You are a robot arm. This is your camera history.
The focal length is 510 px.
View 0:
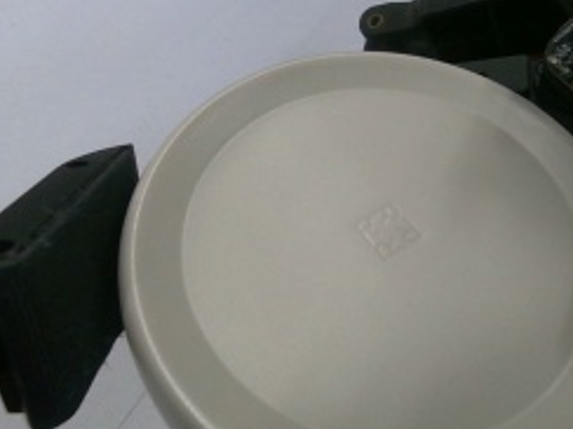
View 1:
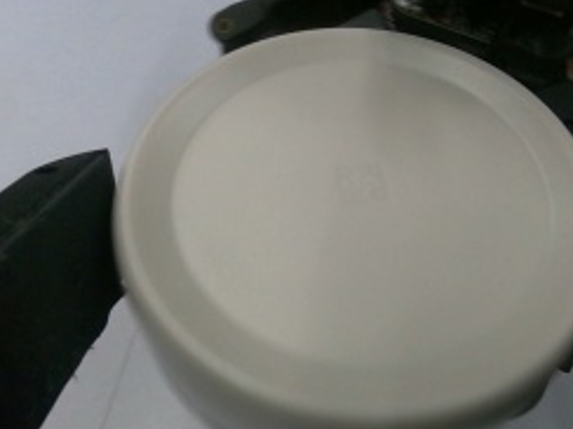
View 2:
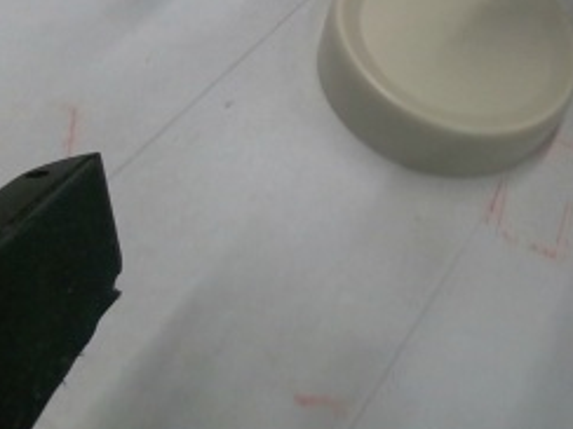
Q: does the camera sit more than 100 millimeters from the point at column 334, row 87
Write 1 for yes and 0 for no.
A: 1
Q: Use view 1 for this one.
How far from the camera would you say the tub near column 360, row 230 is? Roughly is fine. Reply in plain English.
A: Maybe 76 millimeters.
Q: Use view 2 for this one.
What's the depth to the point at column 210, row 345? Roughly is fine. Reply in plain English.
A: Somewhere near 130 millimeters.
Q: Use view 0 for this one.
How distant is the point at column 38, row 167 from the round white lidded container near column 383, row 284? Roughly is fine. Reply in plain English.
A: approx 236 millimeters
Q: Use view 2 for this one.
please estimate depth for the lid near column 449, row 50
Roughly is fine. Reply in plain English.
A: Approximately 153 millimeters.
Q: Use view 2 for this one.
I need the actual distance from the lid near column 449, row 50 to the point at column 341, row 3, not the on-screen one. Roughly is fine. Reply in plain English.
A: Roughly 36 millimeters in a straight line.
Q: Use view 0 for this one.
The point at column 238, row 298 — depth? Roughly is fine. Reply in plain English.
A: 70 millimeters, roughly.
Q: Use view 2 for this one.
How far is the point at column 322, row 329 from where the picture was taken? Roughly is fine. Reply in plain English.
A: Its depth is about 134 millimeters.
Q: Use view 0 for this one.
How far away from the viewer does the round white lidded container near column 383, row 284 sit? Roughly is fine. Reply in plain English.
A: Close to 70 millimeters.
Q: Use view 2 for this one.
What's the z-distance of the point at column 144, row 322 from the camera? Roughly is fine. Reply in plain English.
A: 132 millimeters, roughly.
